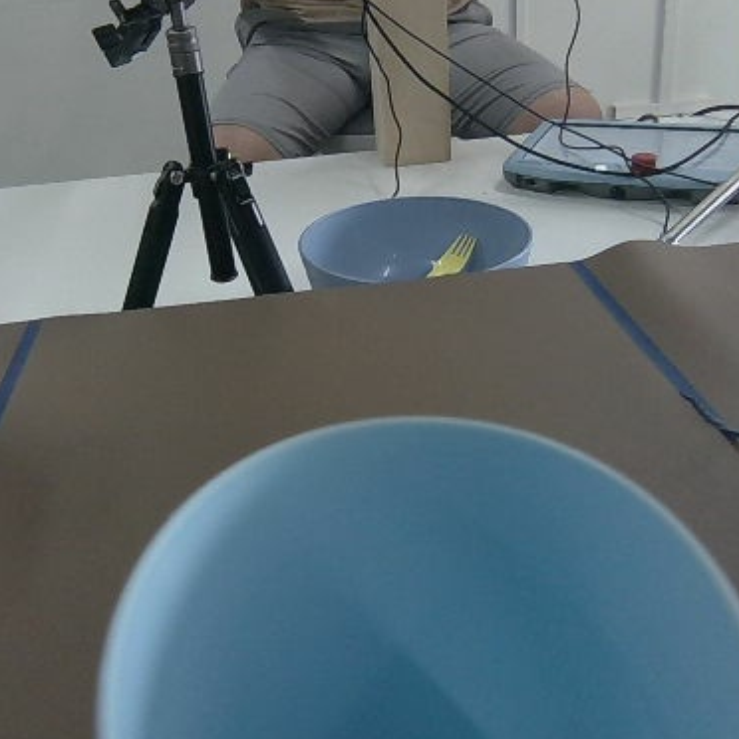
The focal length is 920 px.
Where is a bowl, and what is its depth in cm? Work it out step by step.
Pixel: (388, 241)
Endpoints: (301, 252), (527, 223)
Span in pixels = √((527 - 301)² + (252 - 223)²) = 228 px
Actual span ≈ 19.7 cm
Depth = focal length × actual span / span in pixels = 920 × 19.7 / 228 = 79.5 cm
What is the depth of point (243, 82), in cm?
147.1
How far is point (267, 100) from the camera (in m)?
1.438
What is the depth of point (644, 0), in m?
2.542
